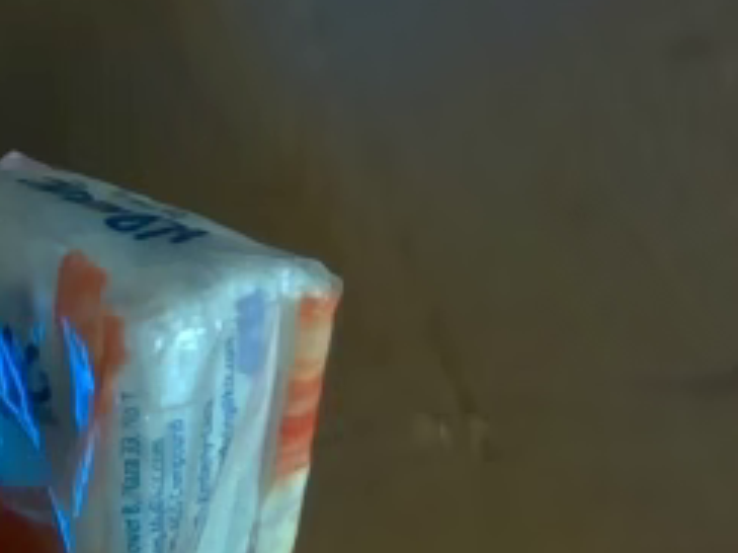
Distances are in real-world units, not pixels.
<question>Determine the distance from the spot at pixel 387,508 to the spot at pixel 393,135. A rough figure will do. Don't use digits.</question>
<answer>One hundred ten millimetres.</answer>
<question>Determine the distance from the spot at pixel 402,436 to the spot at pixel 16,31. A rough figure will do. Don't use digits.</question>
<answer>One hundred thirty-four millimetres.</answer>
<question>Determine the distance from the spot at pixel 280,19 to the spot at pixel 353,305. A rough figure will do. Don't use digits.</question>
<answer>Sixty-nine millimetres.</answer>
